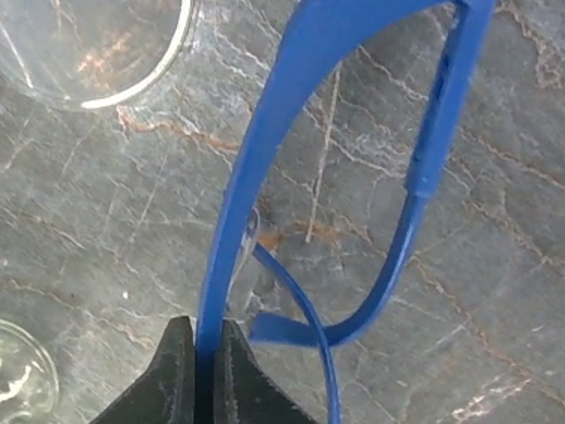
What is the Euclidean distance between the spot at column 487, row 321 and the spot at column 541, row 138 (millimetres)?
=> 52
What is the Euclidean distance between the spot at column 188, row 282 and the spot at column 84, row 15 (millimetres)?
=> 80
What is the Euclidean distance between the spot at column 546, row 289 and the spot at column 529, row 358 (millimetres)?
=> 21
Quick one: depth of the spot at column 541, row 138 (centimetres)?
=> 16
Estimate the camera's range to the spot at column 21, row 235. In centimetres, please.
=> 17
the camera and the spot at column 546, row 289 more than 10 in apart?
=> no
